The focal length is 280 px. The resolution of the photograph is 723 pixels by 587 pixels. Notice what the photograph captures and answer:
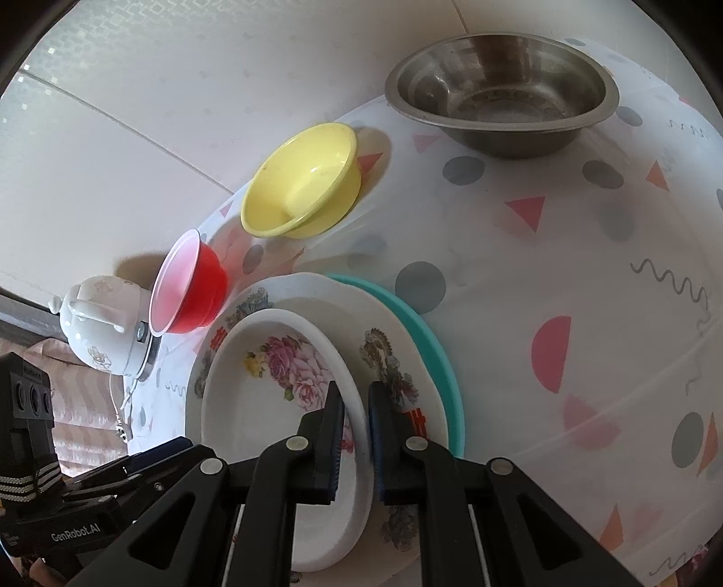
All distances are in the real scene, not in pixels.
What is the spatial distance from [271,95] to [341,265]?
0.788ft

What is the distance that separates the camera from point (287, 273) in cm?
22.3

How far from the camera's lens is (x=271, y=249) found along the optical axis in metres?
0.246

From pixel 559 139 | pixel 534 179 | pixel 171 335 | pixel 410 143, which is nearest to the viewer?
pixel 559 139

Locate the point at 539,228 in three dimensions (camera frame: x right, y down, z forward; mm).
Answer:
(106, -49, 130)

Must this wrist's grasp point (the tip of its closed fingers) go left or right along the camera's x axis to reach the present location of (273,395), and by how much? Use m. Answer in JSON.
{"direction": "left", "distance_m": 0.056}

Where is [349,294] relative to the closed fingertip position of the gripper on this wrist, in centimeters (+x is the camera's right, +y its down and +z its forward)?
(-0.4, -4.5, 0.4)

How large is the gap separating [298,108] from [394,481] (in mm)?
363

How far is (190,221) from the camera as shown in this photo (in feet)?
1.158

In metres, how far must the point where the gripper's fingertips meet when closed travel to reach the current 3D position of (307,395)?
0.042

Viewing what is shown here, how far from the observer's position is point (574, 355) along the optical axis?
105 millimetres

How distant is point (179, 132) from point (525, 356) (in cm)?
40.1

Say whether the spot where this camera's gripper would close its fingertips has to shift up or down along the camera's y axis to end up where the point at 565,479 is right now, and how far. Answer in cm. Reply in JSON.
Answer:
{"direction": "down", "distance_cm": 4.5}

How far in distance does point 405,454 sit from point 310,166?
0.262 metres

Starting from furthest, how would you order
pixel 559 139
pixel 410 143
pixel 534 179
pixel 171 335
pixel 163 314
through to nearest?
pixel 171 335 > pixel 163 314 > pixel 410 143 > pixel 534 179 > pixel 559 139

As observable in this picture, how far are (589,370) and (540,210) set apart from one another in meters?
0.096

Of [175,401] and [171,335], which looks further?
[171,335]

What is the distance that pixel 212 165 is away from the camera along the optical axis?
0.293 meters

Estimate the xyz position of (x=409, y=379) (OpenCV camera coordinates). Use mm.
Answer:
(21, 26, 108)

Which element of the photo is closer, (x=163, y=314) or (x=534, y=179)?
(x=534, y=179)

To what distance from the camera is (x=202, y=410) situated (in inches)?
7.03

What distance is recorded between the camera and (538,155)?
0.446 feet

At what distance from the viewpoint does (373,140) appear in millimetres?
224

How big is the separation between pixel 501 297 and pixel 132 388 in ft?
1.875

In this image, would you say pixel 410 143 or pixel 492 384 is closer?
pixel 492 384

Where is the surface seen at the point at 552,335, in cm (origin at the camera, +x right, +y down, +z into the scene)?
(9.9, 1.1, 11.4)

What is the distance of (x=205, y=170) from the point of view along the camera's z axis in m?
0.295
